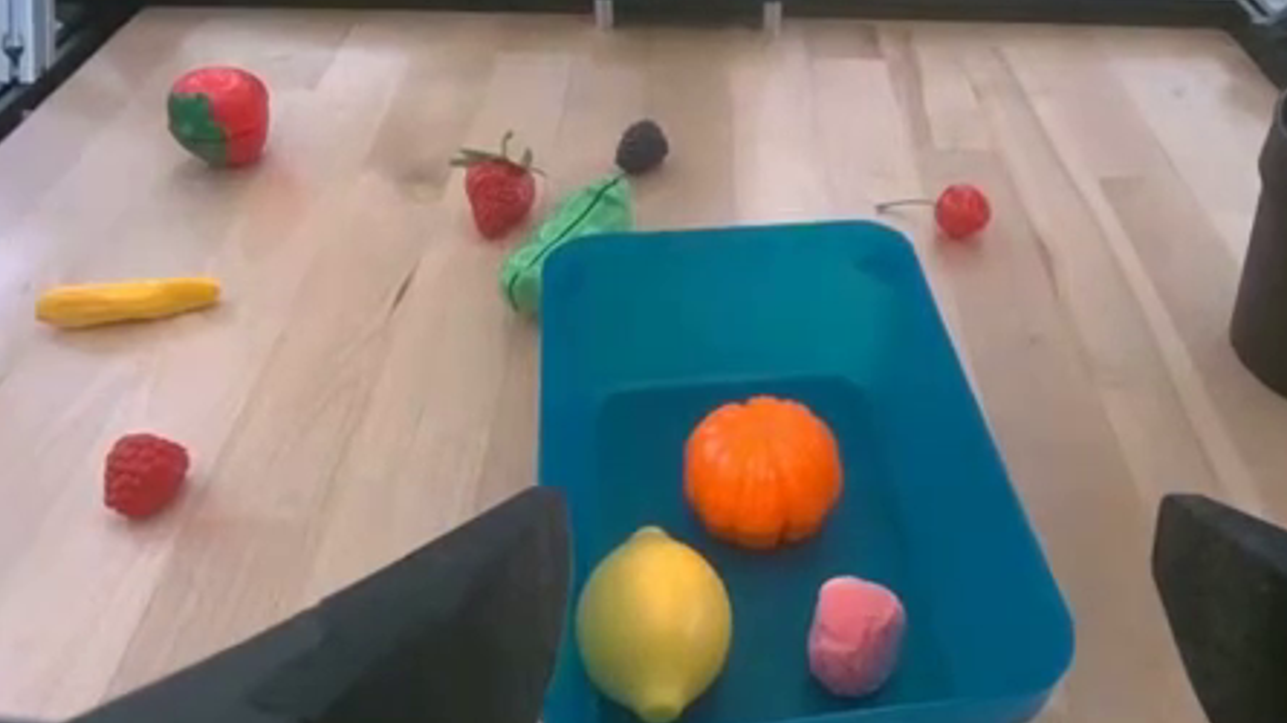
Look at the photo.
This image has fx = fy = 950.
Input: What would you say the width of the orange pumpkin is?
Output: About 5.0 centimetres
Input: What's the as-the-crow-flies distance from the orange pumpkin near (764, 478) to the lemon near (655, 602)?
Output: About 6.1 centimetres
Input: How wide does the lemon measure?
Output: About 4.4 centimetres
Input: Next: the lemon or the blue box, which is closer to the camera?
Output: The lemon
